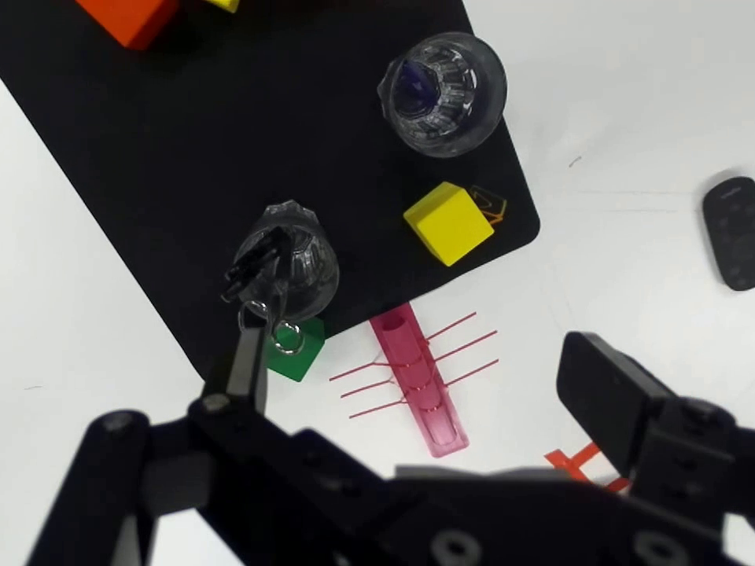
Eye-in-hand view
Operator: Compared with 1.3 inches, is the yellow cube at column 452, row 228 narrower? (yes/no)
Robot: No.
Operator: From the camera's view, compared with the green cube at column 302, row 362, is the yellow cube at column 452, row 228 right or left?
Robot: Right.
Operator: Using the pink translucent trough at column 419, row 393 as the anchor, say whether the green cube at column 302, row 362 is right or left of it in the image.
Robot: Left.
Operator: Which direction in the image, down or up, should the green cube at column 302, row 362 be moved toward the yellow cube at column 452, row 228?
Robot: Up.
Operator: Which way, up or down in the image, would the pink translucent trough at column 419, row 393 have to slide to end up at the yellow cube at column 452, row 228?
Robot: Up.
